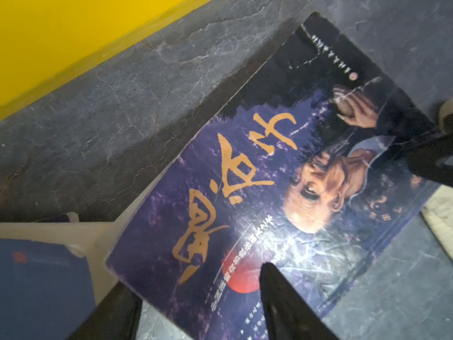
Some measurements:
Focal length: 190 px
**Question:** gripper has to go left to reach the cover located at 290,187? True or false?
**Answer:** False.

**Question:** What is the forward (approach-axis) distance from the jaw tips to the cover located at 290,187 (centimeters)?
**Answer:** 4.8 cm.

